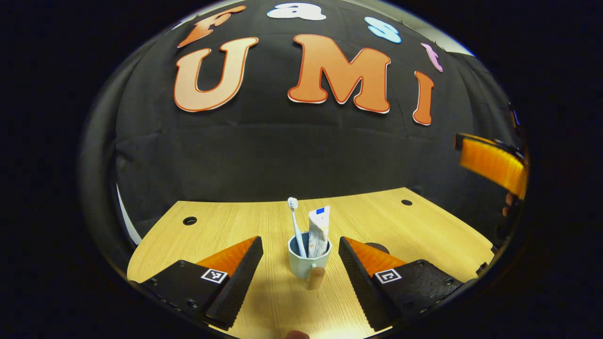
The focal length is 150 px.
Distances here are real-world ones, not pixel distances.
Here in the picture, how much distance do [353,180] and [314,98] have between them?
0.407 metres

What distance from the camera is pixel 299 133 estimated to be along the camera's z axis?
49.1 centimetres

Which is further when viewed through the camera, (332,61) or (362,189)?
(362,189)

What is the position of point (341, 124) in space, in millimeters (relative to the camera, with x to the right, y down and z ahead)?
(147, -195, 496)

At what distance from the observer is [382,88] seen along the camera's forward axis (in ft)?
1.433

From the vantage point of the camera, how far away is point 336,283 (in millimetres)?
228

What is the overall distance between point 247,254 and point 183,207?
60.1 cm

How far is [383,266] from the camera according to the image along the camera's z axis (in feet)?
0.244

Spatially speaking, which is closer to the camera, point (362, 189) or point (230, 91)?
point (230, 91)

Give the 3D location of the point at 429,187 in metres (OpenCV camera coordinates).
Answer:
(0.924, 0.121, 0.779)

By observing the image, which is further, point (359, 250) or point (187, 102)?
point (187, 102)

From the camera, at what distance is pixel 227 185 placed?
53.2 centimetres

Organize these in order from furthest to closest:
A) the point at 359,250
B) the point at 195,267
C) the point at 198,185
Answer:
the point at 198,185 > the point at 359,250 > the point at 195,267

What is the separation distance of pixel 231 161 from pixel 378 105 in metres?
0.597

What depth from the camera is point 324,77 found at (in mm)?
410

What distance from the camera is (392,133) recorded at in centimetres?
53.9

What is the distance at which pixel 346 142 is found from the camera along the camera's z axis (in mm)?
533

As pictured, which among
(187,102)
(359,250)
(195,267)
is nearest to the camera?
(195,267)

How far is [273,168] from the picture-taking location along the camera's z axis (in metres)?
0.534

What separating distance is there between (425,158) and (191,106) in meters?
1.145

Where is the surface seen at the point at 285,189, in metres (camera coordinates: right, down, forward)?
(-0.057, 0.076, 0.583)

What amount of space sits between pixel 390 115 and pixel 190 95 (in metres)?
0.769

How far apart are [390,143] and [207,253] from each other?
2.617ft
